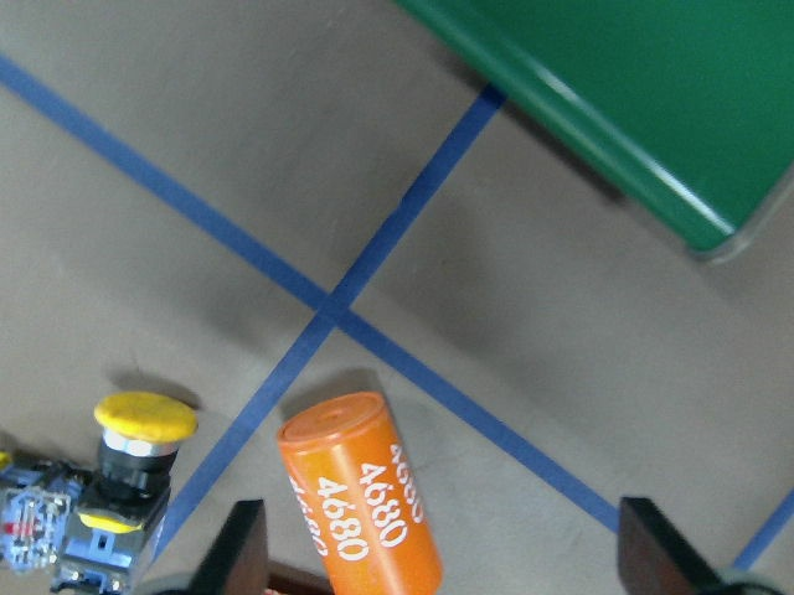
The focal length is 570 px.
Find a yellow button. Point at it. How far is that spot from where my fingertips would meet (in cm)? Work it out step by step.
Where the fingertips would meet: at (444, 505), depth ≈ 16.0 cm
Yellow button: at (137, 433), depth ≈ 21.1 cm
Forward = object depth − fingertip depth = 21.1 − 16.0 = 5.1 cm
Right of the fingertips ≈ -10.9 cm
Down from the fingertips ≈ -0.8 cm
Total distance = √(forward² + right² + down²) = √(5.1² + (-10.9)² + (-0.8)²) = 12.1 cm
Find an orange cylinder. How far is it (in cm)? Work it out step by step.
Location: (360, 497)
Opposite edges: (307, 522), (415, 485)
Apparent size = √((415 − 307)² + (522 − 485)²) = 114 px
Real size ≈ 4.4 cm
Depth = focal length × real size / apparent size = 570 × 4.4 / 114 = 22.0 cm
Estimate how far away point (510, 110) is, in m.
0.244
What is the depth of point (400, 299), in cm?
25.1
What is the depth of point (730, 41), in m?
0.178
